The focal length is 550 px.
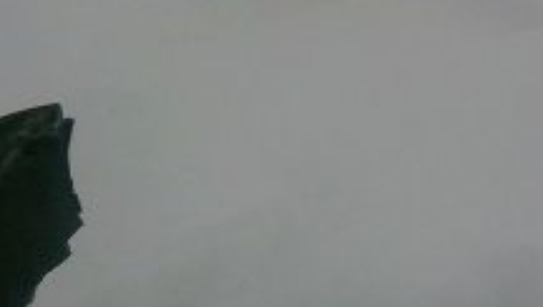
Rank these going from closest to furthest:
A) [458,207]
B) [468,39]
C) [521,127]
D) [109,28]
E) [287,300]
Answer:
[287,300], [458,207], [521,127], [468,39], [109,28]

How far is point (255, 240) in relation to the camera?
0.185 metres

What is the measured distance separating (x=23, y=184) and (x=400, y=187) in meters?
0.147

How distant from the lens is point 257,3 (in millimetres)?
298

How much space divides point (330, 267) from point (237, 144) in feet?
0.219

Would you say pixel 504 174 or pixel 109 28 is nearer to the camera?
pixel 504 174

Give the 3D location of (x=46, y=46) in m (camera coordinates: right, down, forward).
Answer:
(-0.115, -0.055, 0.279)

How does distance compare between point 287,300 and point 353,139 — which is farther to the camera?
point 353,139

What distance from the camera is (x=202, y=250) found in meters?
0.183

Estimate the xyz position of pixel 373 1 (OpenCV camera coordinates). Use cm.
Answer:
(5.6, -8.4, 29.3)

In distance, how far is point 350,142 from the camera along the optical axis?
21.5cm

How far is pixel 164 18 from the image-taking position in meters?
0.293

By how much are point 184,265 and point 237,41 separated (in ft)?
0.430

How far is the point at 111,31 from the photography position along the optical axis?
0.286 m

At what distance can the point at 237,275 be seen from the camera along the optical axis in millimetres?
176

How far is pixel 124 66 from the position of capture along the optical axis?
0.262 m

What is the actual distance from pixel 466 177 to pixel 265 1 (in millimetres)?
158

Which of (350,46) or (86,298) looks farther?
(350,46)

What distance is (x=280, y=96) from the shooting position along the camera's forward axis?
238 millimetres

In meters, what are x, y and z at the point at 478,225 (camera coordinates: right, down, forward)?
(0.069, 0.024, 0.183)

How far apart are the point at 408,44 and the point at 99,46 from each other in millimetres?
155

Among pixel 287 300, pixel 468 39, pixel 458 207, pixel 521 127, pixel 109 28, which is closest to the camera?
pixel 287 300

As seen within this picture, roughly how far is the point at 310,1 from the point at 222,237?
0.163 metres
